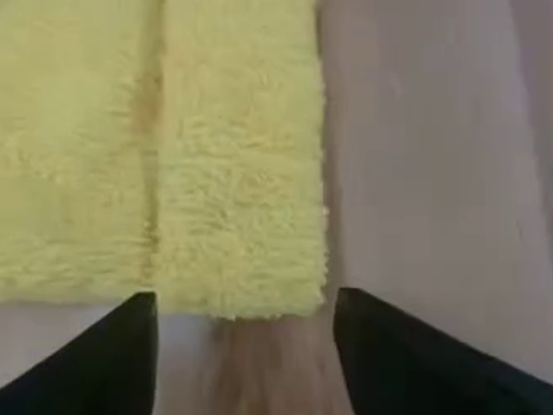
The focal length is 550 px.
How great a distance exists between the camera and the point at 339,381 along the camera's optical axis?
0.126m

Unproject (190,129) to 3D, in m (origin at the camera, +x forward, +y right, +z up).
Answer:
(0.130, -0.021, 0.019)

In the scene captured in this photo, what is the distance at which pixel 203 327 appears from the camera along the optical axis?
0.429 feet

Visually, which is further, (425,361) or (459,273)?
(459,273)

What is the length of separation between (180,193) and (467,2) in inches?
3.28

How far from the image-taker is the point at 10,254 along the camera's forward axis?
126 mm

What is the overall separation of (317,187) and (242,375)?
4.7cm

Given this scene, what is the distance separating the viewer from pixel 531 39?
0.451 feet

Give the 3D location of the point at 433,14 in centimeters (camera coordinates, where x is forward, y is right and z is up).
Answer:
(14.1, 3.7, 4.7)

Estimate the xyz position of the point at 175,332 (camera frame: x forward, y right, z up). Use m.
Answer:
(0.131, -0.025, -0.031)

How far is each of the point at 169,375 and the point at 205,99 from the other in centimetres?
6.7

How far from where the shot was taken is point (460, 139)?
0.441 ft

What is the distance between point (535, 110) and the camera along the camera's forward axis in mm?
134

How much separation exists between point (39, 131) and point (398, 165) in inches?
3.49

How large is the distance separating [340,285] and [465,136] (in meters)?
0.045

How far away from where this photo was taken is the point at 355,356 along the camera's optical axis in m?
0.097

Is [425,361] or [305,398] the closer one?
[425,361]

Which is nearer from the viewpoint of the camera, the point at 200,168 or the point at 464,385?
the point at 464,385

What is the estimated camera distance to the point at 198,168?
5.03 inches

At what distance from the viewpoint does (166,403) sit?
128mm

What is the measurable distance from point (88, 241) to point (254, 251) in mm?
40
